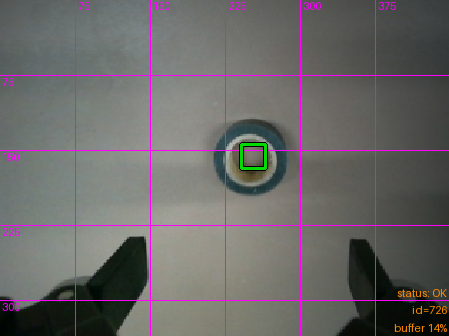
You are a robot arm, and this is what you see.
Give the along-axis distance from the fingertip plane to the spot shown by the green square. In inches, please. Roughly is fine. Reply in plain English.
4 inches more.

